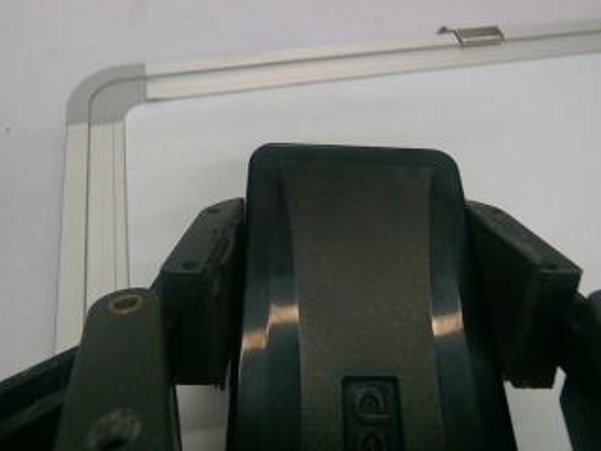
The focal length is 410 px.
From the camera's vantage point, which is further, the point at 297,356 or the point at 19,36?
the point at 19,36

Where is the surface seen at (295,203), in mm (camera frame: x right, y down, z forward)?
(-1, -5, 88)

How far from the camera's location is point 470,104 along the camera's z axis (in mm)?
149

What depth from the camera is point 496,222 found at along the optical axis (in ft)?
0.28

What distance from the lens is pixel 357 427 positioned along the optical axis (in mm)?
64

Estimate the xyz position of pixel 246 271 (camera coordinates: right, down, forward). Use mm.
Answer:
(-11, 9, 81)

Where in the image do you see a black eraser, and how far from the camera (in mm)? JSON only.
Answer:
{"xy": [348, 282], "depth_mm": 78}

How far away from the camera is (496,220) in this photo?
0.278 ft

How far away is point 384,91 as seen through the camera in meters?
0.15

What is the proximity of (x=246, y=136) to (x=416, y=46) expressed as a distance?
3.00 inches

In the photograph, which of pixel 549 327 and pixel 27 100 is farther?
pixel 27 100

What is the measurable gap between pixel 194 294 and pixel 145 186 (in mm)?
68

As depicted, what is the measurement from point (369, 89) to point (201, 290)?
0.11 meters

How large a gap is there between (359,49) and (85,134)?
10.0 cm

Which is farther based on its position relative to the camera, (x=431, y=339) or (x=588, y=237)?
(x=588, y=237)

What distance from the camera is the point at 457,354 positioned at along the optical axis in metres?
0.07

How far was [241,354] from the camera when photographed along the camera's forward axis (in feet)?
0.24

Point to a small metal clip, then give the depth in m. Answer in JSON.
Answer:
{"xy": [479, 36], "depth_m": 0.159}

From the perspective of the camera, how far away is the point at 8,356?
0.11m
